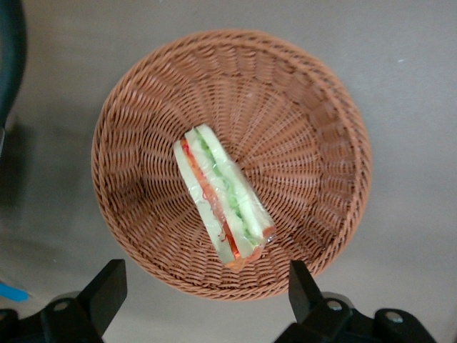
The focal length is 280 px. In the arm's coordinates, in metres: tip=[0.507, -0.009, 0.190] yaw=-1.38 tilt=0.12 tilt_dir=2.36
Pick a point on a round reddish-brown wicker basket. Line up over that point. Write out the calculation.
Round reddish-brown wicker basket: at (284, 118)
Where the gripper would land: (225, 212)
Error right in the picture ≈ 0.058 m
Error up in the picture ≈ 0.078 m
Picture right, in the arm's axes = (cos(yaw), sin(yaw)) = (cos(-1.38), sin(-1.38)) = (0.190, -0.982)
Picture up, in the arm's axes = (-sin(yaw), cos(yaw)) = (0.982, 0.190)
Move = error right × picture right + error up × picture up = 0.058 × (0.190, -0.982) + 0.078 × (0.982, 0.190) = (0.088, -0.042) m
Target = tip + move = (0.507, -0.009) + (0.088, -0.042) = (0.595, -0.051) m
Length of the move = √(0.088² + (-0.042)²) = 0.098 m
Lined up to begin with (within 0.02 m)? 0.098 ≥ 0.02, so no
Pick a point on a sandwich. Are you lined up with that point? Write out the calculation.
Sandwich: at (238, 224)
Where the gripper would land: (225, 212)
Error right in the picture ≈ 0.013 m
Error up in the picture ≈ -0.009 m
Picture right, in the arm's axes = (cos(yaw), sin(yaw)) = (cos(-1.38), sin(-1.38)) = (0.190, -0.982)
Picture up, in the arm's axes = (-sin(yaw), cos(yaw)) = (0.982, 0.190)
Move = error right × picture right + error up × picture up = 0.013 × (0.190, -0.982) + (-0.009) × (0.982, 0.190) = (-0.006, -0.014) m
Target = tip + move = (0.507, -0.009) + (-0.006, -0.014) = (0.501, -0.023) m
Length of the move = √((-0.006)² + (-0.014)²) = 0.015 m
Lined up (within 0.02 m)? 0.015 < 0.02, so yes
